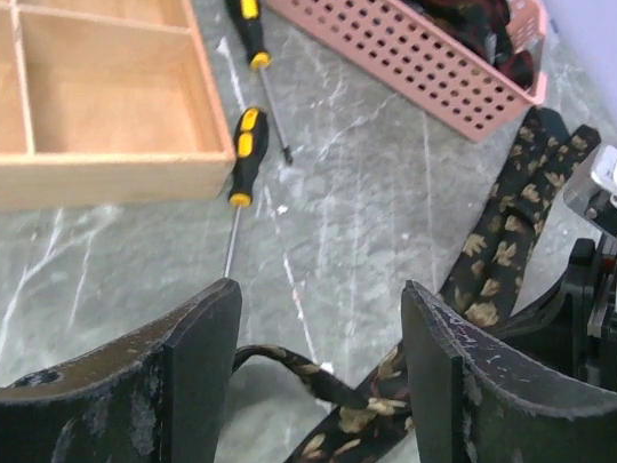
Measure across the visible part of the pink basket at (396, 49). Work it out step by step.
True span ≈ 7.6 cm
Opposite edges: (380, 79), (417, 14)
Apparent span = sqrt((417 - 380)^2 + (79 - 14)^2) = 75 px
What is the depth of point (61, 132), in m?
0.321
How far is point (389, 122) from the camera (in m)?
0.487
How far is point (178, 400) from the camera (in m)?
0.077
